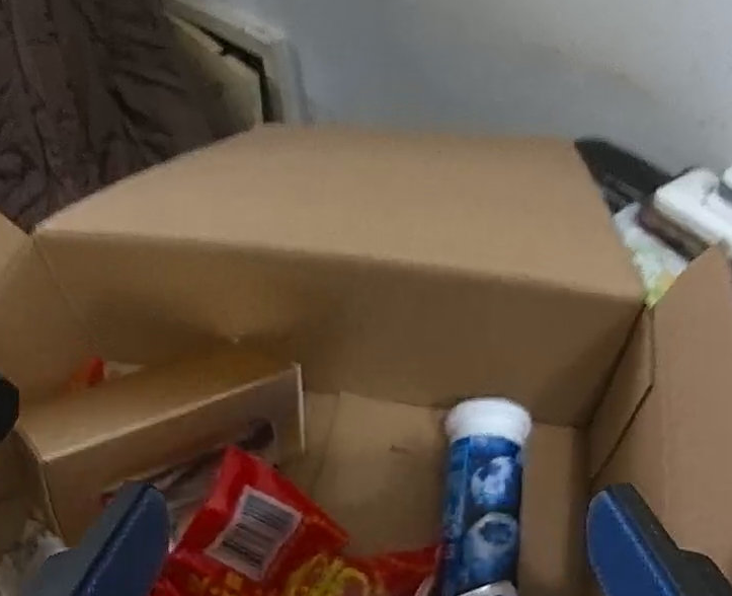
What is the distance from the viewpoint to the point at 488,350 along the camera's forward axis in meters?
0.223

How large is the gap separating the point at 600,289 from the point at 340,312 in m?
0.091

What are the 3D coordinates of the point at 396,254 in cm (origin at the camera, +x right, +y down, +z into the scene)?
(1.0, -1.4, 20.4)

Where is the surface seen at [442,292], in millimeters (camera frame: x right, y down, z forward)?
(25, -2, 206)

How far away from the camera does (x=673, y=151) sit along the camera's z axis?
14.79 inches

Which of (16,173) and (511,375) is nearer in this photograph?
(511,375)

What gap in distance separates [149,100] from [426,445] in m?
0.602

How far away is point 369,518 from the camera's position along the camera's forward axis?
0.749 ft

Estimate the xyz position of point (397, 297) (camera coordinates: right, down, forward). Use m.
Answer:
(0.011, 0.000, 0.213)

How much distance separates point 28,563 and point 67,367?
9.6cm

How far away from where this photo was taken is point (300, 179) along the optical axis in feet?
0.948

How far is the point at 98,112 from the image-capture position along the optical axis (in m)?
0.656

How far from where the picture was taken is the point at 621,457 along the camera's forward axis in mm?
191

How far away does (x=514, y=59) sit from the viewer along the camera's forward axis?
45.0 centimetres

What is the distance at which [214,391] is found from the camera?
0.204 meters

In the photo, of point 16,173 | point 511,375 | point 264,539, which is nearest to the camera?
point 264,539

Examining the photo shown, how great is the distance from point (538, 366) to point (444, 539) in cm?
7.1

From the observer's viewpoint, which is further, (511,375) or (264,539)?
(511,375)

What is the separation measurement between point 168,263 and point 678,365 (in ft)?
0.579

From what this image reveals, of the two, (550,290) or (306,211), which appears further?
(306,211)

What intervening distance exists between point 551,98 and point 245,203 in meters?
0.292

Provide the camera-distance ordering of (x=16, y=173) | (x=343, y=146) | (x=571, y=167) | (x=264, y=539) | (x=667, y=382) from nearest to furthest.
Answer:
1. (x=667, y=382)
2. (x=264, y=539)
3. (x=571, y=167)
4. (x=343, y=146)
5. (x=16, y=173)

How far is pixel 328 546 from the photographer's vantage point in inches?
7.88
